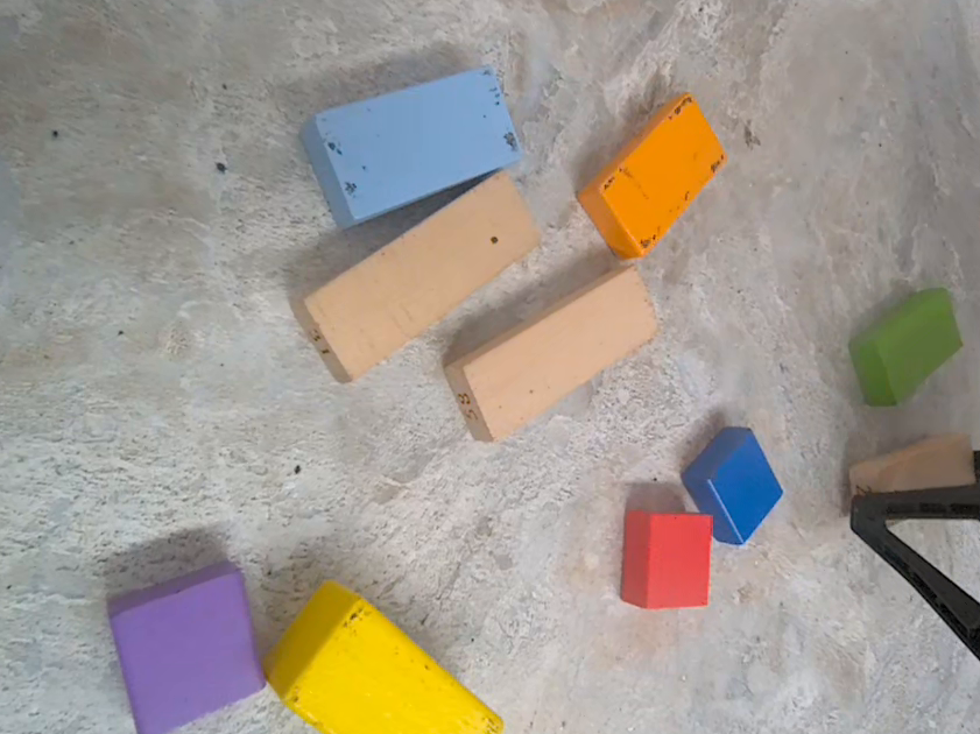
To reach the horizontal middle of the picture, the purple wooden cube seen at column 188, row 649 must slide right.
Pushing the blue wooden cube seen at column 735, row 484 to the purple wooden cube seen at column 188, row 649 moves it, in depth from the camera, closer
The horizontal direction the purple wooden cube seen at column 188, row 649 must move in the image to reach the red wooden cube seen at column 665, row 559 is right.
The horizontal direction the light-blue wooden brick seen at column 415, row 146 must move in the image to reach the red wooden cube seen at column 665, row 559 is right.
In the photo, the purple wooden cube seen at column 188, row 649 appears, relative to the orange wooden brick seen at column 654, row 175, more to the left.
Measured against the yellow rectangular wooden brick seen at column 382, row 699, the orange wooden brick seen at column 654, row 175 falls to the right in the image.
